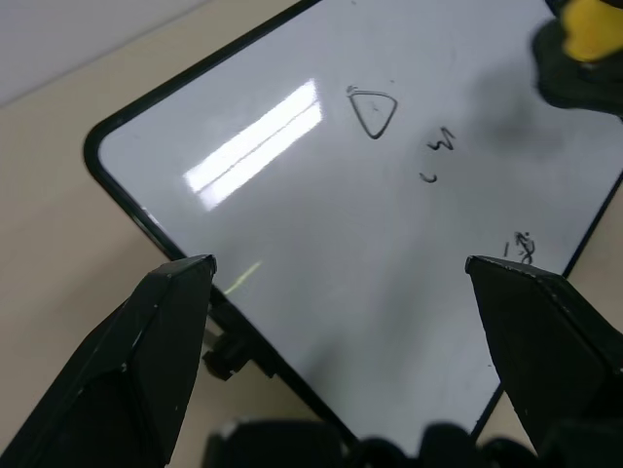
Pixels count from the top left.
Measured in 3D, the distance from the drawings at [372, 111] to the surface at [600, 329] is 11.8 cm.
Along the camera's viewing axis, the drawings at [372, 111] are 15.8 cm out.
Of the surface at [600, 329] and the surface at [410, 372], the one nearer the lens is the surface at [600, 329].
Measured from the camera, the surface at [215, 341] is 11.9 cm away.
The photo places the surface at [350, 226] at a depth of 14.4 cm.
